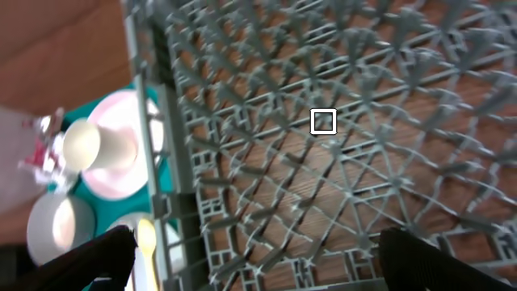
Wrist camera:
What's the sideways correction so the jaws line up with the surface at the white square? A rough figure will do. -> right 9 cm
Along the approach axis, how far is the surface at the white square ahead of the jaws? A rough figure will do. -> around 25 cm
